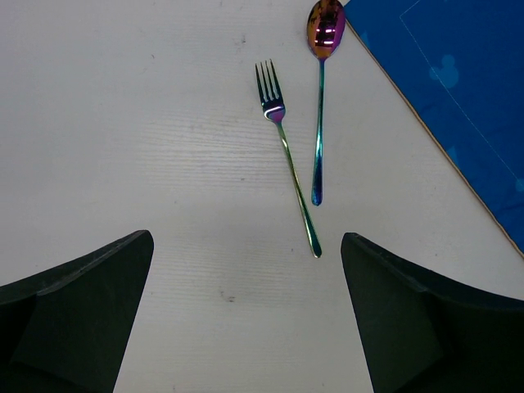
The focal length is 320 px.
With respect to the fingertips, the matching spoon at pixel <321, 98> shows up on the right side of the frame.
Horizontal side of the rainbow-tinted fork at pixel <273, 109> where the fingertips appear: left
